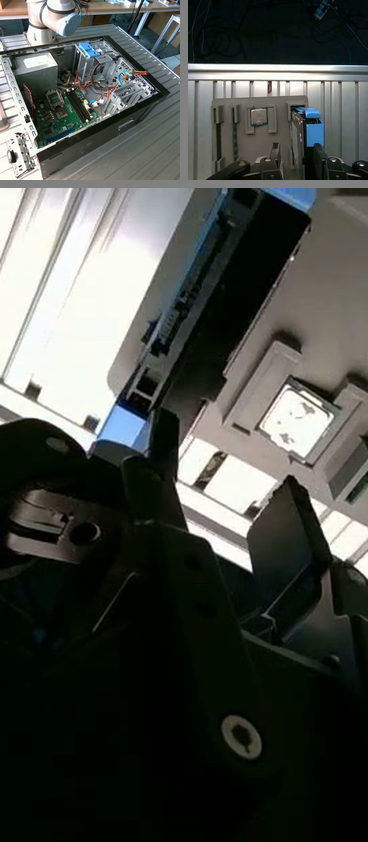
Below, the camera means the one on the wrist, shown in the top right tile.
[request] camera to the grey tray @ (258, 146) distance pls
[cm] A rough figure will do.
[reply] 32
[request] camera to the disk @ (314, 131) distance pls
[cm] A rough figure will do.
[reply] 17
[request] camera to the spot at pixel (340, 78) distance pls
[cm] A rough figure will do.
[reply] 33
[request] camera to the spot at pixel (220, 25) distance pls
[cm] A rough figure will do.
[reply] 119
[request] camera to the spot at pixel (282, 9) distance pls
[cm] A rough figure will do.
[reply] 118
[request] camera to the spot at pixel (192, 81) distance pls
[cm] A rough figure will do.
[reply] 34
